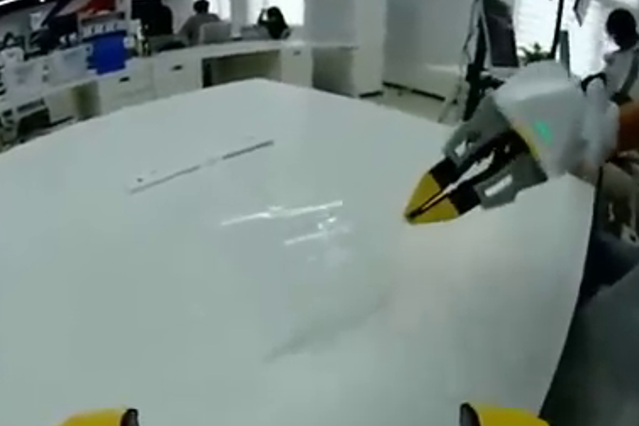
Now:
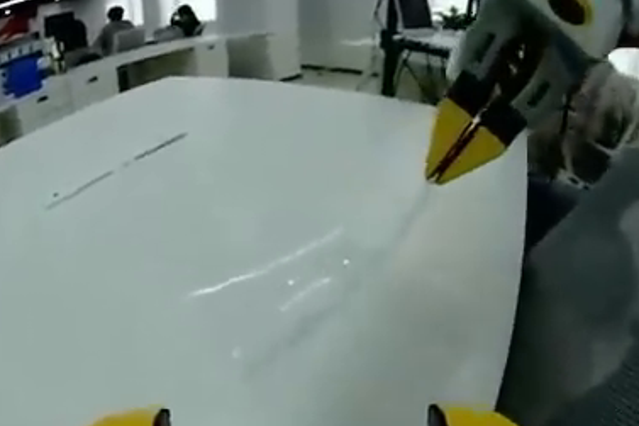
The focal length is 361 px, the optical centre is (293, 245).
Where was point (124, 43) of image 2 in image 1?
[210, 36]
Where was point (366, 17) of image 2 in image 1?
[455, 46]
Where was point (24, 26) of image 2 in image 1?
[110, 4]
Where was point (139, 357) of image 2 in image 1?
[209, 350]
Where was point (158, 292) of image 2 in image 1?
[234, 293]
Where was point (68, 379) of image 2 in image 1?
[136, 358]
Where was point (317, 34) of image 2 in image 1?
[403, 53]
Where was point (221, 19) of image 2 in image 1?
[308, 26]
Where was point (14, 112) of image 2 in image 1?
[94, 88]
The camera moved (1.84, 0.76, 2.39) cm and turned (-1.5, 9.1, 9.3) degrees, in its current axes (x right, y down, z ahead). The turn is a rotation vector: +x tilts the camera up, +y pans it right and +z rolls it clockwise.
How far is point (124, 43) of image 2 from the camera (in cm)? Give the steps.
In image 1: (210, 36)
Lens distortion: too large to triangulate
Depth by eye ≈ 313.0 cm
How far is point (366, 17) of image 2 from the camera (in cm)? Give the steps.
In image 1: (455, 46)
Lens distortion: too large to triangulate
Depth by eye ≈ 399.3 cm
